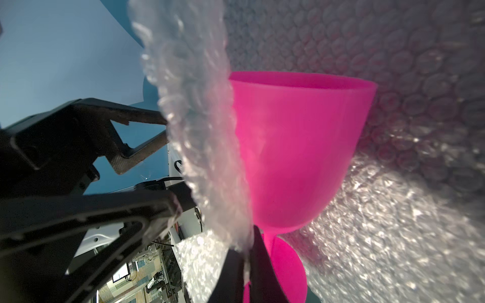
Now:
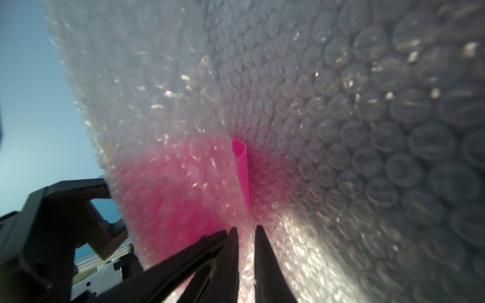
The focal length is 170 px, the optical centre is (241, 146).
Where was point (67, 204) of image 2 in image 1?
moved
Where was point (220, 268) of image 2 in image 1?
on the gripper
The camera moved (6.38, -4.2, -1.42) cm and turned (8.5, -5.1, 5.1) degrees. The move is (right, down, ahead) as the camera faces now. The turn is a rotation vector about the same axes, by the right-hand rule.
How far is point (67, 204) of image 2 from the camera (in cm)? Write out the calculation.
Match in image 1: it moved, so can't triangulate
Estimated depth: about 10.9 cm
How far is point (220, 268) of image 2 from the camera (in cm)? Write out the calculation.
Match in image 1: it moves with the camera, so can't triangulate
Estimated depth: about 7.0 cm
